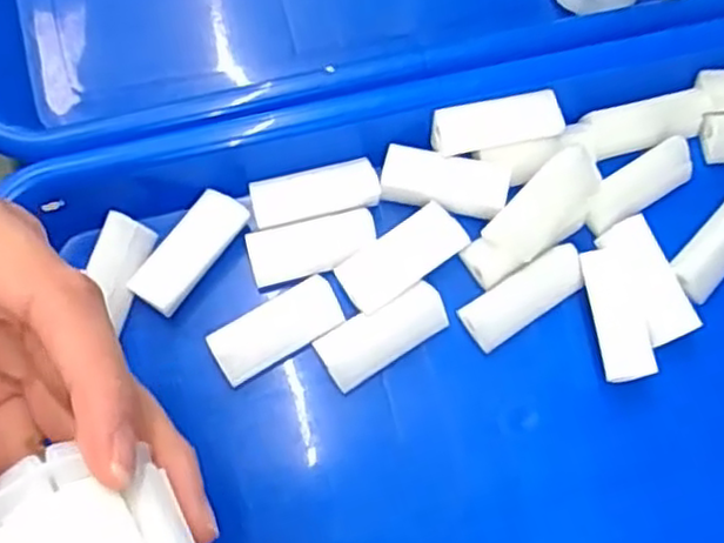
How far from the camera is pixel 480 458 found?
0.872 ft

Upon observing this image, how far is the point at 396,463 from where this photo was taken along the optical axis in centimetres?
26.4

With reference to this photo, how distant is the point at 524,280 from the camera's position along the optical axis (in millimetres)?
272

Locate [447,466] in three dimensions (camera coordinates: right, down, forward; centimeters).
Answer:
(3.0, 6.7, 26.5)

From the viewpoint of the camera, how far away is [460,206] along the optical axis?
0.28 m

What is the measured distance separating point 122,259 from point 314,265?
6.6 cm

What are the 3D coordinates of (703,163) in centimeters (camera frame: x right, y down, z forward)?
(13.3, -4.2, 29.6)

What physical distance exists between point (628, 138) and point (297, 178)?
12.7 cm

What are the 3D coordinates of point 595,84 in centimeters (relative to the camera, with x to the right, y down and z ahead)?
(8.7, -7.0, 28.5)

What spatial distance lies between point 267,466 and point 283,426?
0.01 m

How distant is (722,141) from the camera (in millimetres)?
294

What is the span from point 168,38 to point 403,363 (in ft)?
0.53

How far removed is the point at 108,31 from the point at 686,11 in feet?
0.75

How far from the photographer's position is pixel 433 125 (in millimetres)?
276

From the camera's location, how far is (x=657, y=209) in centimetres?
29.0

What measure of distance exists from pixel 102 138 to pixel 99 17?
2.86 inches

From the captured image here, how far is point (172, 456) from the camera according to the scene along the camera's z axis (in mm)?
177

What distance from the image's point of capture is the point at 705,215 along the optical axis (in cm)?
29.2

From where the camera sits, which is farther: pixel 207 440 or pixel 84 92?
pixel 84 92

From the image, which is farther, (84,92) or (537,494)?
(84,92)
